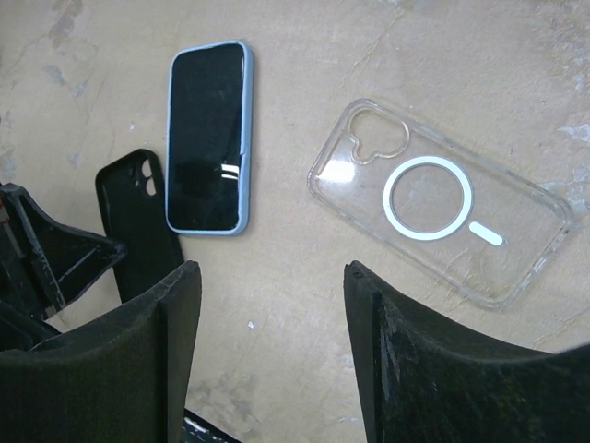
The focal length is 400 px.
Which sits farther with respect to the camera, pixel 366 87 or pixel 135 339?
pixel 366 87

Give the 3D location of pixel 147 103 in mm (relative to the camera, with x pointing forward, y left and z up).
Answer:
(357, 134, 106)

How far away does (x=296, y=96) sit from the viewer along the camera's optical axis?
301mm

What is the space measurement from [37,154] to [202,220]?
0.24 metres

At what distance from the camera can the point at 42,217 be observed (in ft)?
0.91

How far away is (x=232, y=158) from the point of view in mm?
307

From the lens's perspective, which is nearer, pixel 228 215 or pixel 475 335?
pixel 475 335

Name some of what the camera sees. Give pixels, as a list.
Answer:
- clear case (442, 197)

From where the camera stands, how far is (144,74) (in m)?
0.36

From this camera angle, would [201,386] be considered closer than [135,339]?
No

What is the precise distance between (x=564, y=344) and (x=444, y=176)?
119 mm

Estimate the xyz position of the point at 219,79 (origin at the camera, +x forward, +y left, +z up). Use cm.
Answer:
(31.3, 5.9, 11.1)

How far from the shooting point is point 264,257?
0.31m

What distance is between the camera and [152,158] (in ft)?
1.16

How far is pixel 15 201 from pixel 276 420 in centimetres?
24.7

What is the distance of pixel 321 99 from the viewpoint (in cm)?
29.3

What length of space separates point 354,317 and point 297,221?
174mm

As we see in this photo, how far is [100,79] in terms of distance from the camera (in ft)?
1.25
